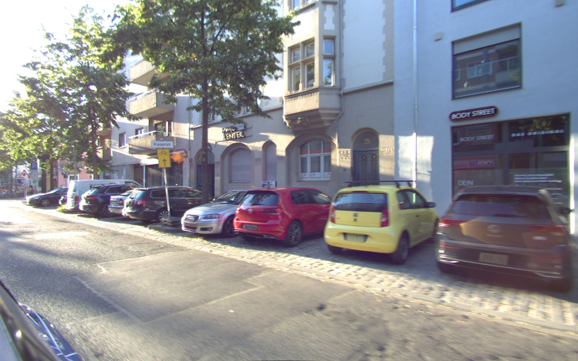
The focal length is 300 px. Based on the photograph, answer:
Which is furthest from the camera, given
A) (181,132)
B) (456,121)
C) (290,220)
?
(181,132)

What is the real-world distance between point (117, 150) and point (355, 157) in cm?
2588

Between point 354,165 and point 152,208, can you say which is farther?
point 354,165

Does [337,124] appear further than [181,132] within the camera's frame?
No

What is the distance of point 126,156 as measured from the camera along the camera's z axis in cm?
2828

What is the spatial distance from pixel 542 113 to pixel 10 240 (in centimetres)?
1585

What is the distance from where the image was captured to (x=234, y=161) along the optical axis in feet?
61.0

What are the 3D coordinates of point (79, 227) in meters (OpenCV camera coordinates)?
(-8.24, 1.88, 12.04)

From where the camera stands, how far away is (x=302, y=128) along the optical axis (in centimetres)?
1432

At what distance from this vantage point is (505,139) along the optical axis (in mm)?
9531

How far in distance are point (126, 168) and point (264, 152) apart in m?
17.9

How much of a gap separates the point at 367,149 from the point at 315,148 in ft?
10.3

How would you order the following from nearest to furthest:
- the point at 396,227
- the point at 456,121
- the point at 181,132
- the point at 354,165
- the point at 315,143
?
1. the point at 396,227
2. the point at 456,121
3. the point at 354,165
4. the point at 315,143
5. the point at 181,132

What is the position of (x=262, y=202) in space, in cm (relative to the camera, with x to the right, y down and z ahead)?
(-53, 53, 725)

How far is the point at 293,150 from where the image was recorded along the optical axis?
15238mm

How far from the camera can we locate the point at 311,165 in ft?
49.1

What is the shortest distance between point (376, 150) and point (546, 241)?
340 inches

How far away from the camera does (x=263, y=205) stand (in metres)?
7.20

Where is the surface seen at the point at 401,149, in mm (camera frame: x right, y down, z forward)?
(4490, -1129, 11499)

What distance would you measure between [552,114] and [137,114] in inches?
966

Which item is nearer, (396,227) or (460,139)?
(396,227)

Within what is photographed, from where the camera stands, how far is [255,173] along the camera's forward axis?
55.0 ft

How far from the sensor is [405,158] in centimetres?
1139
